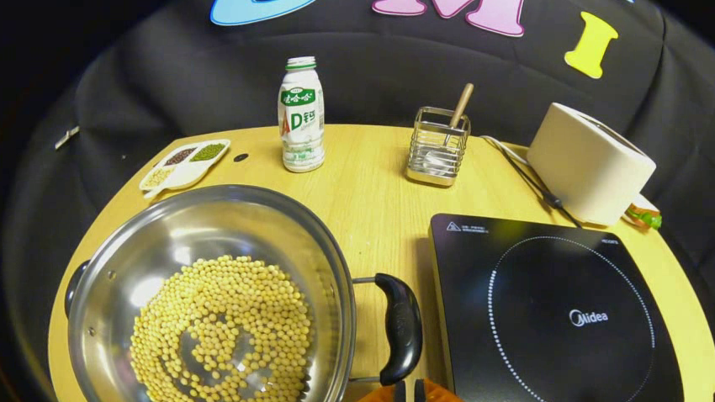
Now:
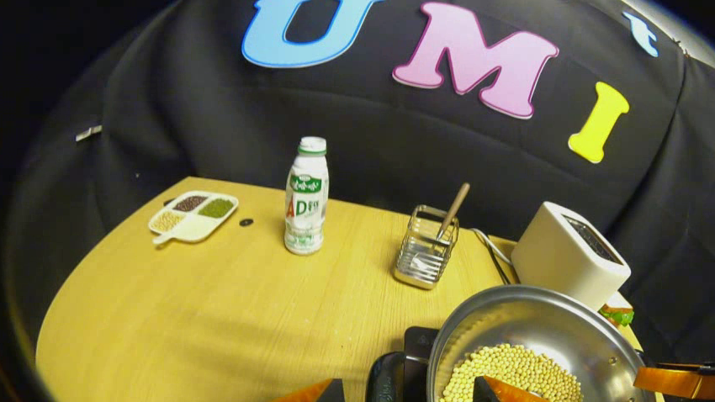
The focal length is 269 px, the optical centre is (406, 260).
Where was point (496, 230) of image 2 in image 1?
[506, 138]
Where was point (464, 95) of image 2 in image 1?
[450, 18]
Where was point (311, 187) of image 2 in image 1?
[305, 98]
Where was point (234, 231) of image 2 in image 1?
[228, 167]
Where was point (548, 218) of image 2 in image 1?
[560, 115]
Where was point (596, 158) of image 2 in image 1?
[596, 74]
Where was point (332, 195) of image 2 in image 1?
[328, 124]
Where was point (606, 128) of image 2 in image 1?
[600, 49]
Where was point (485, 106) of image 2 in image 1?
[474, 27]
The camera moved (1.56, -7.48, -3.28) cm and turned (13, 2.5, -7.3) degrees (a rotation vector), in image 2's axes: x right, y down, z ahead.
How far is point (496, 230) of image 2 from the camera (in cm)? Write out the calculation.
Same point in image 1: (506, 138)
Lens distortion: too large to triangulate
Depth by eye: about 76.3 cm
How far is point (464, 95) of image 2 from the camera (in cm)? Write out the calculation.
Same point in image 1: (450, 18)
Lens distortion: too large to triangulate
Depth by eye: about 51.7 cm
